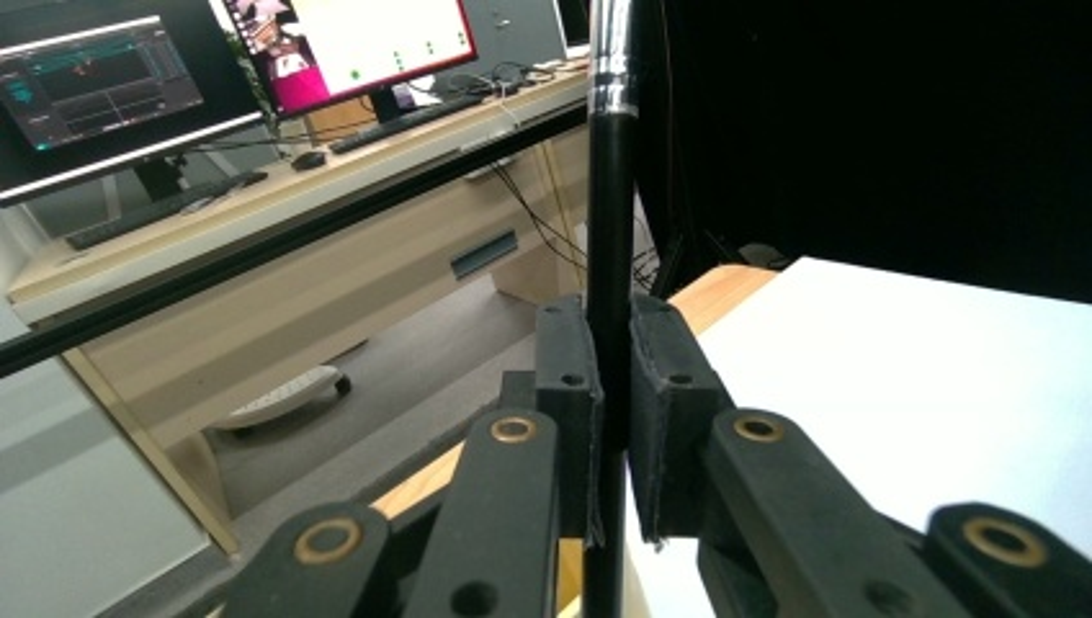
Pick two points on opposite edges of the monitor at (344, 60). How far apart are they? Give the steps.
True size ≈ 59.7 cm
Endpoints: (253, 60), (472, 60)
Size in pixels = 472 − 253 = 219 px
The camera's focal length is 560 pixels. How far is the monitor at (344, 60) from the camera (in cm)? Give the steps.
Distance = focal length × true size ÷ size in pixels = 560 × 59.7 ÷ 219 = 152.7 cm
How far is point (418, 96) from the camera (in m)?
1.807
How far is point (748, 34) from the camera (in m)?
1.365
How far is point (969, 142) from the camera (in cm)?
108.9
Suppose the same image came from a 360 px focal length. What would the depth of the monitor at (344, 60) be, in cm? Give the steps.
Distance = focal length × true size ÷ size in pixels = 360 × 59.7 ÷ 219 = 98.1 cm
